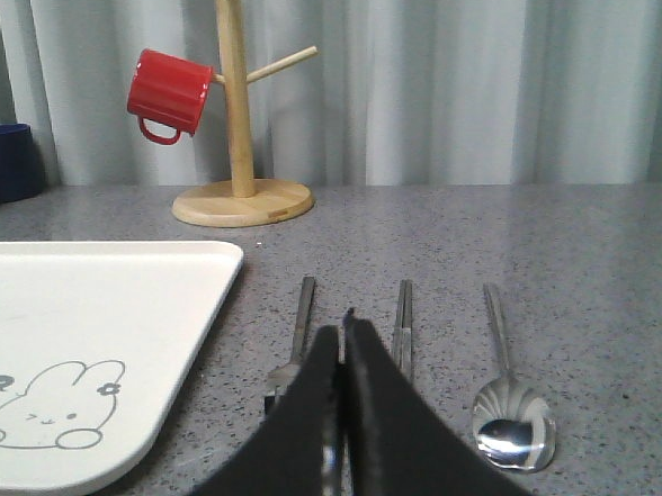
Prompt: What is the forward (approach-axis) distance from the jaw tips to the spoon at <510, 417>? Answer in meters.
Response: 0.112m

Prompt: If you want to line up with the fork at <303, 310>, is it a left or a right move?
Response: left

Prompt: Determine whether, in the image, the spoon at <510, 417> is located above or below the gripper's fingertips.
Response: below

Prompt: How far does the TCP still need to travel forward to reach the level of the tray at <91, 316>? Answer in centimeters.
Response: 22.5cm

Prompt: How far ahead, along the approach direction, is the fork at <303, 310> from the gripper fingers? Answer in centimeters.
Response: 22.8cm

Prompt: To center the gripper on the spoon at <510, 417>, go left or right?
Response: right

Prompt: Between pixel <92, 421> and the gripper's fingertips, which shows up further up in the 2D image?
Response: the gripper's fingertips

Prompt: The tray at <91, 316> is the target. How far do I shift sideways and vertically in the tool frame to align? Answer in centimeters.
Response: 16.7cm left / 12.4cm down

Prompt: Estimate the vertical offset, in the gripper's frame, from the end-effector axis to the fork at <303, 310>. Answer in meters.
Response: 0.122m down

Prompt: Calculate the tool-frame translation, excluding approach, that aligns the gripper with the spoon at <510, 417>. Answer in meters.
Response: 0.078m right / 0.109m down

